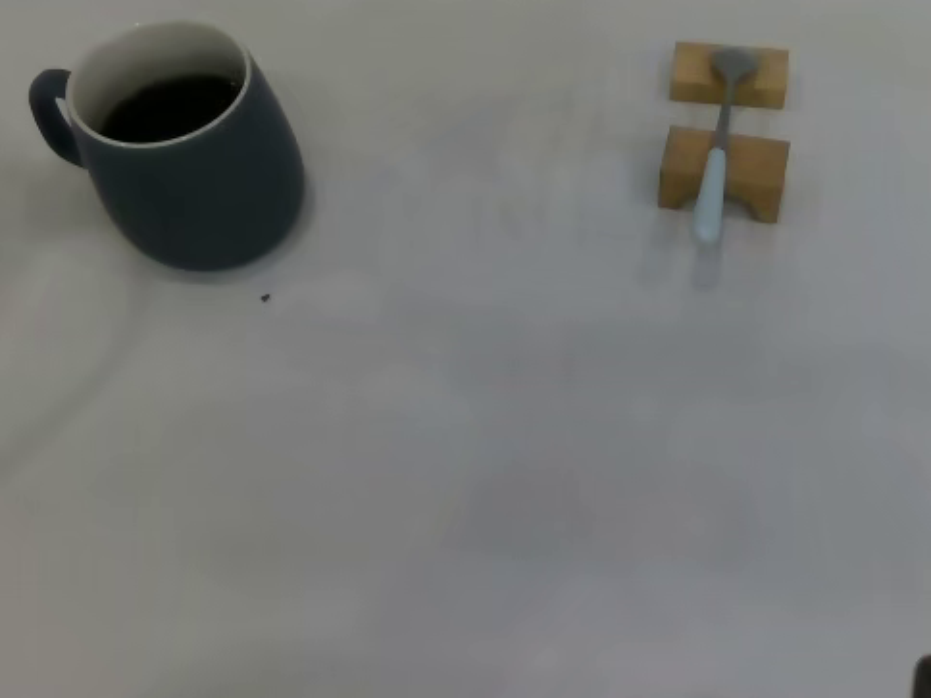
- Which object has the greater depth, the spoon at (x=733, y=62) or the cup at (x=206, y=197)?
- The spoon lies farther out.
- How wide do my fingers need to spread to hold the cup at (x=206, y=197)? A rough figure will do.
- Probably around 9 cm.
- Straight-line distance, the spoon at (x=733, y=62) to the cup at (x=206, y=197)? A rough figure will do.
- Close to 28 cm.
